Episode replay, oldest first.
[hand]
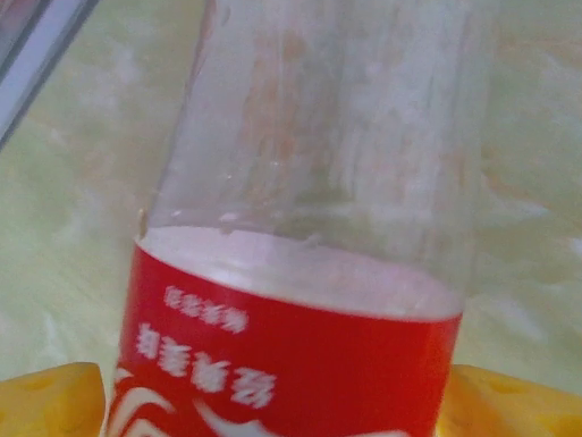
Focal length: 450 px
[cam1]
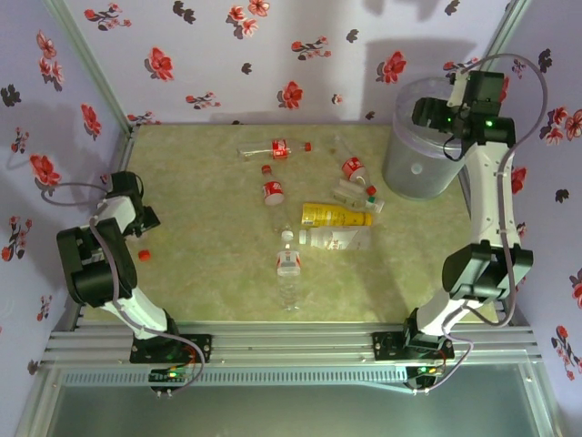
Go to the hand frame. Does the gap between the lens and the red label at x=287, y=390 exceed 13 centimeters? no
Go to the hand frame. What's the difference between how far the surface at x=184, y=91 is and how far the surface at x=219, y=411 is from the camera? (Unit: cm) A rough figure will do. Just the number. 6
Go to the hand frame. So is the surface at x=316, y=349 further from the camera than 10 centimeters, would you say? no
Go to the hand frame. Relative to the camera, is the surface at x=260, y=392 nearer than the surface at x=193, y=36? yes
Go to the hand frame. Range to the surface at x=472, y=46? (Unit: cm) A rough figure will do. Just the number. 11
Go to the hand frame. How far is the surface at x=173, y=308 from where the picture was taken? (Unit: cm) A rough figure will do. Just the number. 7
